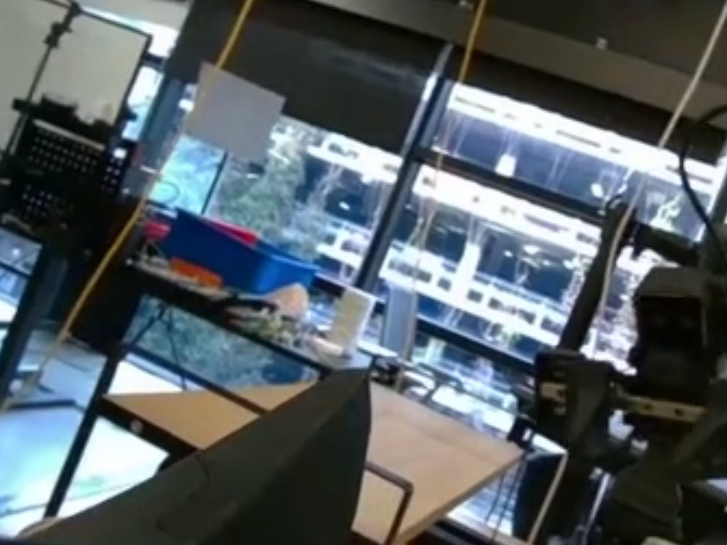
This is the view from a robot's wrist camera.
* **the spot at (x=569, y=100) distance from lens:** 3.37 m
* **distance camera to the spot at (x=124, y=68):** 3.13 m
* **the spot at (x=174, y=252) depth estimate:** 2.72 m
* **depth separation the spot at (x=413, y=457) to the spot at (x=14, y=11):** 3.45 m
* **distance camera to the spot at (x=632, y=417):** 0.43 m
* **spatial distance the spot at (x=124, y=68) to the spot at (x=569, y=100):** 2.01 m
* **measured depth of the spot at (x=198, y=289):** 2.37 m
